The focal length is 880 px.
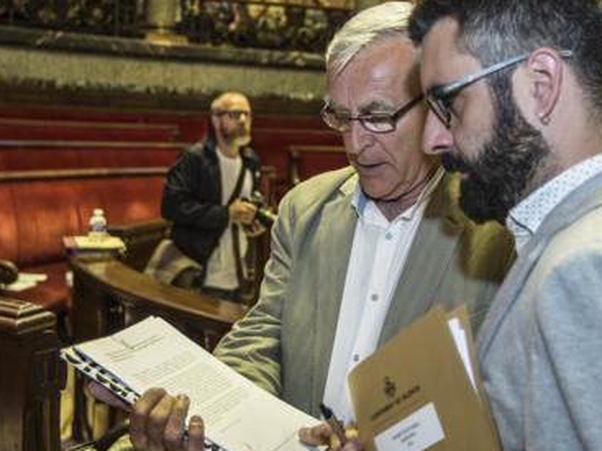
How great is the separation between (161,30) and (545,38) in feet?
34.7

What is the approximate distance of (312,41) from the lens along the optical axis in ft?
40.7

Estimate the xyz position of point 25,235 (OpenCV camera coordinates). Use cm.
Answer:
(-157, 5, 516)

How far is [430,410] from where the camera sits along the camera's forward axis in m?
1.14

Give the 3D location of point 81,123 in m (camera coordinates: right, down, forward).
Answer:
(-2.17, -1.01, 8.90)

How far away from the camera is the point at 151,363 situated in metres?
1.58

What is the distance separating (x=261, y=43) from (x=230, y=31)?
1.52 feet

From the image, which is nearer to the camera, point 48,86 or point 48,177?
point 48,177

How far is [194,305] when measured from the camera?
245 centimetres

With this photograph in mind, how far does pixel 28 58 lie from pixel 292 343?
9.07 metres

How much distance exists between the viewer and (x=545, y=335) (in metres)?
0.93

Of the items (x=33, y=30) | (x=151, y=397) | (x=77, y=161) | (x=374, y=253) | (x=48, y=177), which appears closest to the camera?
(x=151, y=397)

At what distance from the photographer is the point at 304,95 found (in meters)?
12.0

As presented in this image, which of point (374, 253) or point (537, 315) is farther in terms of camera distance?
point (374, 253)

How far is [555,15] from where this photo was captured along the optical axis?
108 centimetres

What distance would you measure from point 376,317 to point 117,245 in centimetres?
181

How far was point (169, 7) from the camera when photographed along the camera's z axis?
444 inches

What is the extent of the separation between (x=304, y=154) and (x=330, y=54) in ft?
21.8

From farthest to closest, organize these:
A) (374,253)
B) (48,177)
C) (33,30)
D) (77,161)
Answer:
(33,30)
(77,161)
(48,177)
(374,253)

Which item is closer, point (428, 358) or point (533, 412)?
point (533, 412)

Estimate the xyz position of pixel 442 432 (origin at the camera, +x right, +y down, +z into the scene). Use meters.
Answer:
(0.18, 0.26, 1.12)

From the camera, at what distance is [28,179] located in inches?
208

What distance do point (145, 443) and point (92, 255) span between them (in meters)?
1.88
